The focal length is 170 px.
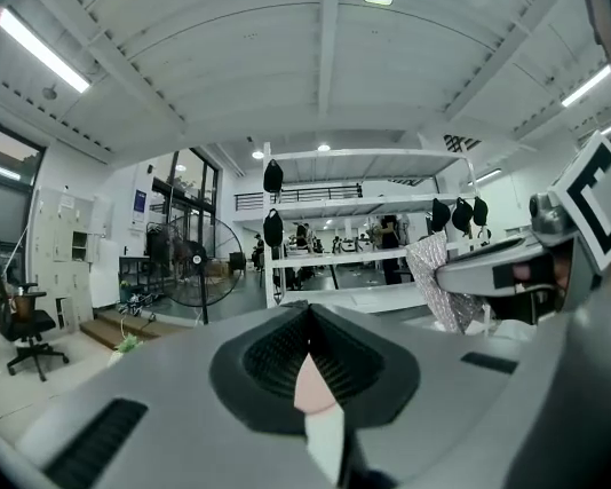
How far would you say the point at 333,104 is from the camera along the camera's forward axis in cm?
173.5

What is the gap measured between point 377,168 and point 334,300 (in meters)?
1.329

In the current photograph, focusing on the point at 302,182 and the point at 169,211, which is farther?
the point at 169,211

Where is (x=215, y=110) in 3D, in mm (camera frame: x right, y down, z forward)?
(-1160, -1667, 1645)

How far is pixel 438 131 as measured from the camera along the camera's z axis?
175.1cm

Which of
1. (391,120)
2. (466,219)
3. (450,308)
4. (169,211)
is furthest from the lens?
(169,211)

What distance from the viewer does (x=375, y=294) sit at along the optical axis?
1437mm

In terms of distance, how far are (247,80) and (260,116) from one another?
1.635 ft

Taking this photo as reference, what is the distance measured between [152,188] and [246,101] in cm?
336.3

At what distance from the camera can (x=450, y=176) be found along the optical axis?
162.0cm

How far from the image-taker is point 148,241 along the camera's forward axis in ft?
9.949

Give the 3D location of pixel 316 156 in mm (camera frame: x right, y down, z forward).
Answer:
(86, -694, 1244)

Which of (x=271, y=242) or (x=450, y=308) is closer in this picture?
(x=450, y=308)

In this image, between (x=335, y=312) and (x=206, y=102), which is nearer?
(x=335, y=312)

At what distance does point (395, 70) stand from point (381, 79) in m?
0.189

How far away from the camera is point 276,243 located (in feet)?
3.965

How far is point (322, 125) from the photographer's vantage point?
1815 mm

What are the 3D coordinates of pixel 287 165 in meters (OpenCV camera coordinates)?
(-0.158, -0.692, 1.405)

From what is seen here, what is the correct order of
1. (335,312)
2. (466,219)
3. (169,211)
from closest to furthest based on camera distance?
(335,312) → (466,219) → (169,211)

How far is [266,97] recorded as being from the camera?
157.1 cm

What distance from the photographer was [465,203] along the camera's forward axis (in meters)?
1.124

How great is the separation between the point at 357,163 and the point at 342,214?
0.558 metres

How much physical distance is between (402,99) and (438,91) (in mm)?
505
